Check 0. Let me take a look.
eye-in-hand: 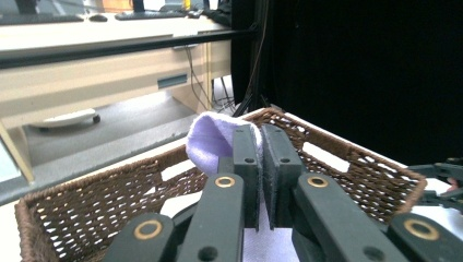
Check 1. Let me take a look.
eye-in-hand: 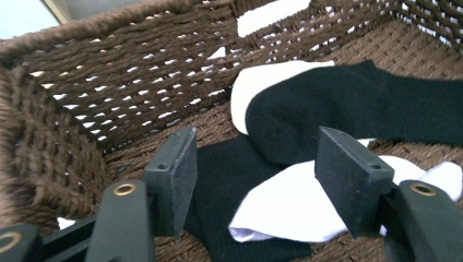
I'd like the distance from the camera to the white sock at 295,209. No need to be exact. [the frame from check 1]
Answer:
149 millimetres
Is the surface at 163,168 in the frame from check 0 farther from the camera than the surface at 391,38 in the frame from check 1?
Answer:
yes
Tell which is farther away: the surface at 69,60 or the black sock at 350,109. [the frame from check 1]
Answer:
the black sock at 350,109
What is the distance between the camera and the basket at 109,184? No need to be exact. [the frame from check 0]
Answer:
298 millimetres
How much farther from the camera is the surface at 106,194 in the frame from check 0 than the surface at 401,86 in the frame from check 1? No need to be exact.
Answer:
71 millimetres
